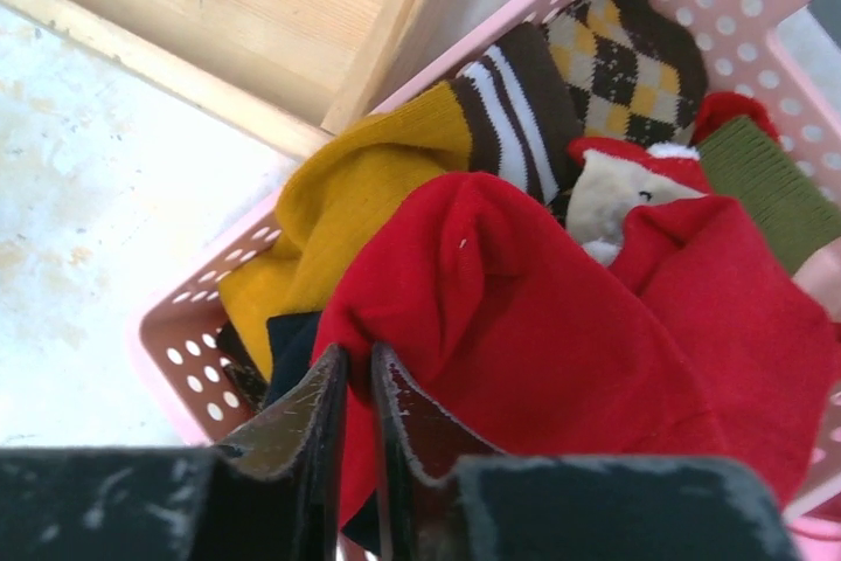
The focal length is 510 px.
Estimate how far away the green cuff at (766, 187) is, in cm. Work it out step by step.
Physical size ≈ 7.2 cm
Edges: (715, 130), (820, 247)
Size in pixels = √((820 − 715)² + (247 − 130)²) = 157 px
Distance = focal length × physical size / size in pixels = 510 × 7.2 / 157 = 23.4 cm
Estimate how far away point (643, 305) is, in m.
0.149
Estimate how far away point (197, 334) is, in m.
0.242
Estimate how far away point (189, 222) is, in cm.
28.5
